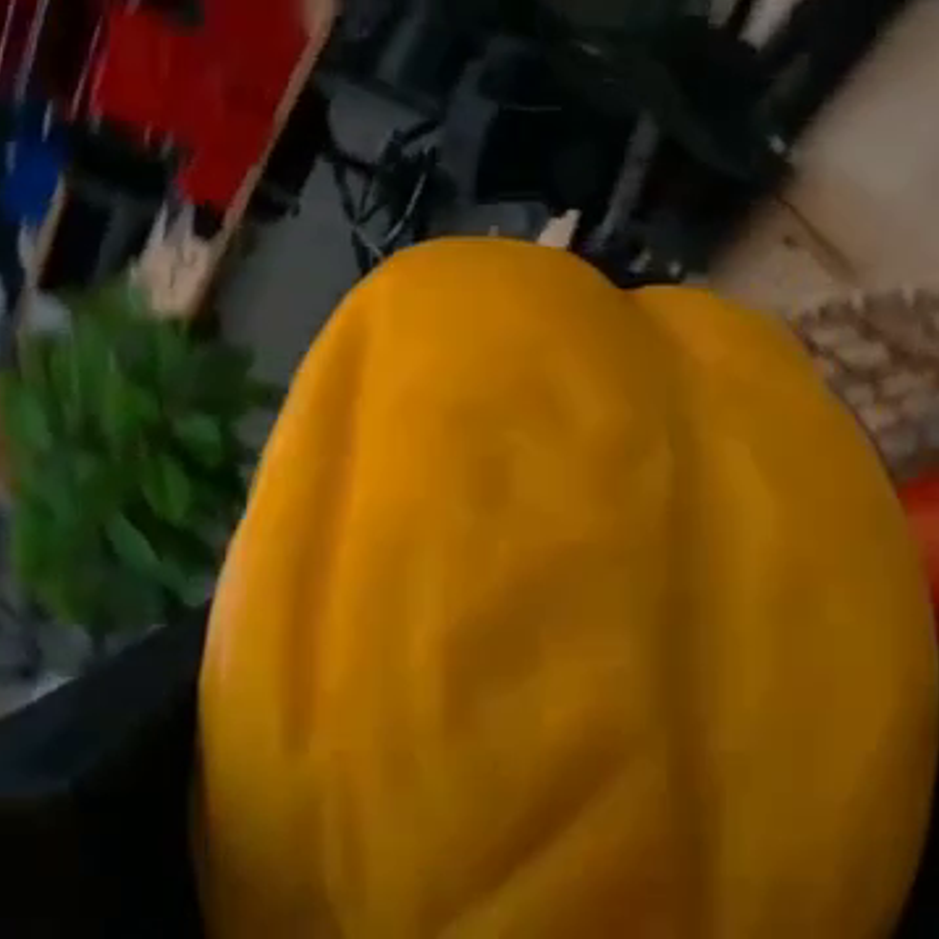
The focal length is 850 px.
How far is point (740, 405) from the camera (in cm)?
7.9
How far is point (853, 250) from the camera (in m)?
0.533
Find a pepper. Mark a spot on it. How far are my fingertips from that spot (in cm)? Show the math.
Where the fingertips would meet: at (540, 624), depth ≈ 11.0 cm
Pepper: at (575, 586), depth ≈ 7.0 cm
Forward = object depth - fingertip depth = 7.0 - 11.0 = -4.0 cm
Right of the fingertips ≈ -0.1 cm
Down from the fingertips ≈ -1.0 cm
Total distance = √(forward² + right² + down²) = √((-4.0)² + (-0.1)² + (-1.0)²) = 4.1 cm
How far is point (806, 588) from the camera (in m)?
0.072
